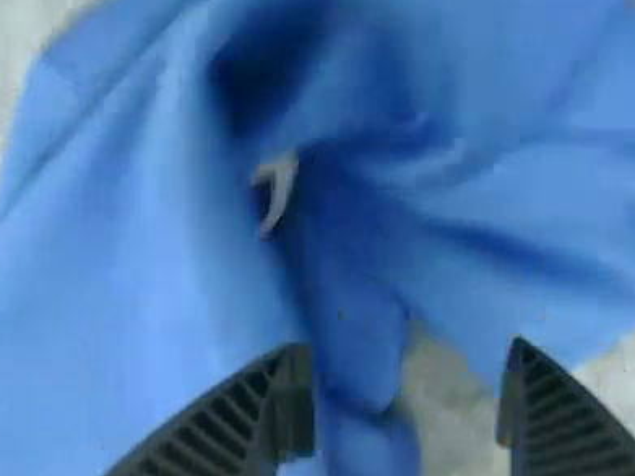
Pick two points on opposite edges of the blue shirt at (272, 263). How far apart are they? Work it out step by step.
Actual span ≈ 16.6 cm
Endpoints: (79, 18), (418, 448)
Span in pixels = √((418 − 79)² + (448 − 18)²) = 548 px
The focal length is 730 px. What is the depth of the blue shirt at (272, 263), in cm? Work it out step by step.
Distance = focal length × actual span ÷ span in pixels = 730 × 16.6 ÷ 548 = 22.1 cm
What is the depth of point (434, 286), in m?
0.216
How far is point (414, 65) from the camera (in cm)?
20.8
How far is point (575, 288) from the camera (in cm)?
21.5
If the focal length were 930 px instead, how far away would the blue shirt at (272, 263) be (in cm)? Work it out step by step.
Distance = focal length × actual span ÷ span in pixels = 930 × 16.6 ÷ 548 = 28.2 cm
